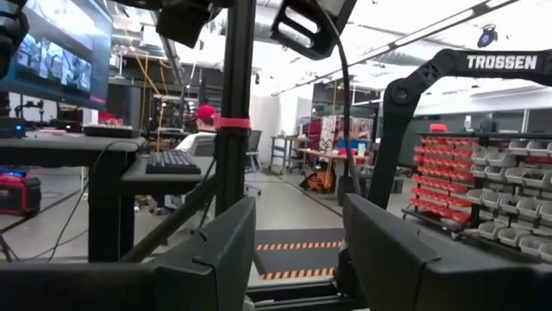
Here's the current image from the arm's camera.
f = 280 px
Tool tip moves 0.5 m along its heading. Still short of the dark post at (233, 137) afterwards?
No.

Looking at the gripper, is the dark post at (233, 137) off to its left or its right?
Left.

